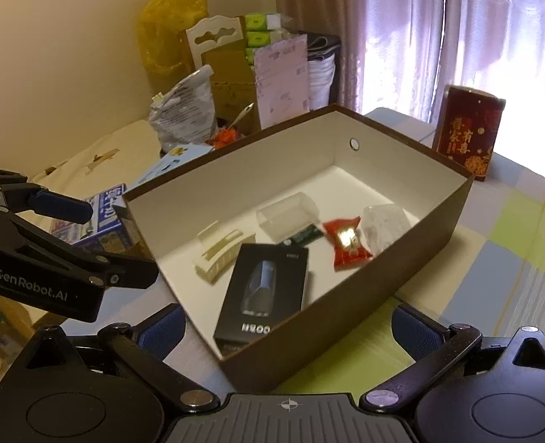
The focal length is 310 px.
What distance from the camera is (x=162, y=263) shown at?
417mm

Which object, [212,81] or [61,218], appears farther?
[212,81]

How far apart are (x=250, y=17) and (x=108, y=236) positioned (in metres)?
1.136

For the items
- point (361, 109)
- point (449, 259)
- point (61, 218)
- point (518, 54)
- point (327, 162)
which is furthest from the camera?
point (361, 109)

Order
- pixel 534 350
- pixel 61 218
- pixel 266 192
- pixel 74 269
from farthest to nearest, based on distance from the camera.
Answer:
pixel 266 192 → pixel 61 218 → pixel 74 269 → pixel 534 350

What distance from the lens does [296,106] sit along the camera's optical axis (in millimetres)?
1381

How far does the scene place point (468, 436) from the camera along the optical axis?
38 millimetres

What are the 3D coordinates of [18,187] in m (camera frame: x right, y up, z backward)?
(-0.174, 0.025, -0.164)

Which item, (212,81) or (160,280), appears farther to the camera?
(212,81)

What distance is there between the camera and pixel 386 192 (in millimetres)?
467

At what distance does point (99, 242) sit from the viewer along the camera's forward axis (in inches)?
30.73

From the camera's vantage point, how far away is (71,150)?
1357mm

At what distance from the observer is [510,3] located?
79.6 centimetres

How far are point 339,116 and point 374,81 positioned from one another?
1271mm

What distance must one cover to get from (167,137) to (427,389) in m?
1.176

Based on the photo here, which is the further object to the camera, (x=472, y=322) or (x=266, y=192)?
(x=266, y=192)

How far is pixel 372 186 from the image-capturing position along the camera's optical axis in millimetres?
487

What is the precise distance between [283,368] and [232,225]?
0.245 meters

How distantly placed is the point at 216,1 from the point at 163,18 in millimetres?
485

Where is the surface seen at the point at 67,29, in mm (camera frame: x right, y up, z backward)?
(-958, 894, -1030)

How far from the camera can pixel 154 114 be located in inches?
41.42

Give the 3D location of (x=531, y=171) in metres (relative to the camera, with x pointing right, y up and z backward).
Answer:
(0.544, 0.111, -0.497)

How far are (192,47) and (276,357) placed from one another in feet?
4.523
